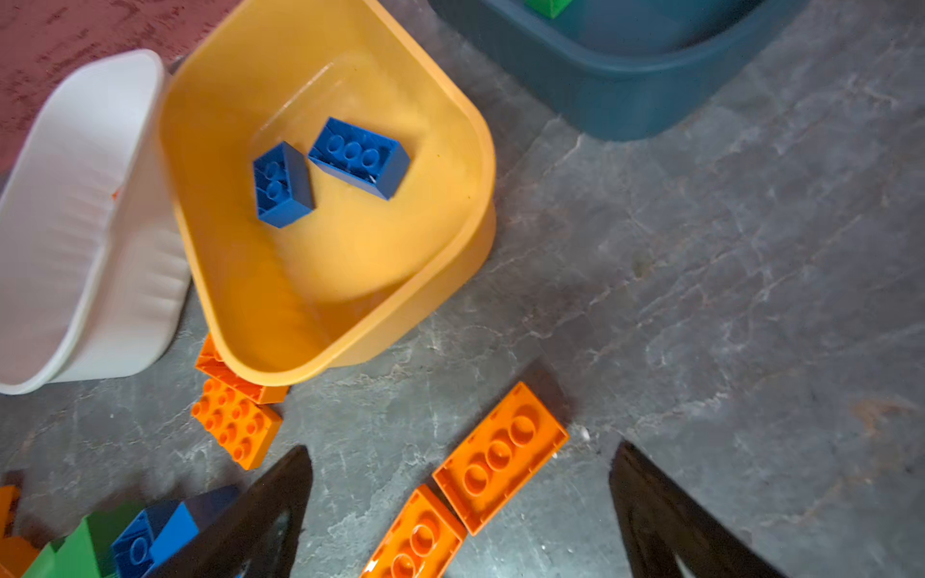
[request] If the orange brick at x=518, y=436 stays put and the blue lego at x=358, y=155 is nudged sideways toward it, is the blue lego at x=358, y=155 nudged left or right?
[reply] right
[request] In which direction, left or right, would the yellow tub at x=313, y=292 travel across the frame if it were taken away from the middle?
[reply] left
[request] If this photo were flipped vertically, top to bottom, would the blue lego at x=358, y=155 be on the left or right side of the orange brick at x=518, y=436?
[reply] left
